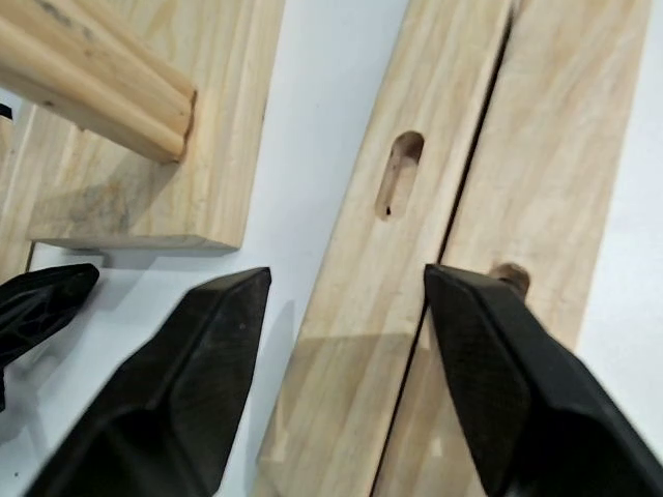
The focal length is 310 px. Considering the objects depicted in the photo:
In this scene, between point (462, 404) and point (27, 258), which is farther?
point (27, 258)

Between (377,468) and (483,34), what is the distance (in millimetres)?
145

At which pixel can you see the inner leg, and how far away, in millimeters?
(383, 260), 108 millimeters

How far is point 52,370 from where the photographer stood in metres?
0.186

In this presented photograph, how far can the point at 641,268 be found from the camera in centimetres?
8.6

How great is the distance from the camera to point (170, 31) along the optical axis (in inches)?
6.56

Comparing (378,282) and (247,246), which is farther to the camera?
(247,246)

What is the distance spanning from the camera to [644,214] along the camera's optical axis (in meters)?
0.087

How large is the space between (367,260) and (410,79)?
69mm

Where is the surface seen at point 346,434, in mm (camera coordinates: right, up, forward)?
(3, -55, 100)

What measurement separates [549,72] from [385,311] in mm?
91

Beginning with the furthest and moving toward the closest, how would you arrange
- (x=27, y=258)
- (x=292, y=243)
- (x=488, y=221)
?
1. (x=27, y=258)
2. (x=292, y=243)
3. (x=488, y=221)

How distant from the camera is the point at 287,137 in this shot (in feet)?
0.486

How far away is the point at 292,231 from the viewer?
0.448 ft

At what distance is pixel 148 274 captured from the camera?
0.551 feet

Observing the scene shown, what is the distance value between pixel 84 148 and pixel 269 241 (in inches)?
5.23

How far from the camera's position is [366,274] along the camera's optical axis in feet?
0.359

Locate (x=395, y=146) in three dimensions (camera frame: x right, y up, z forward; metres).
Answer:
(0.021, 0.042, 0.114)
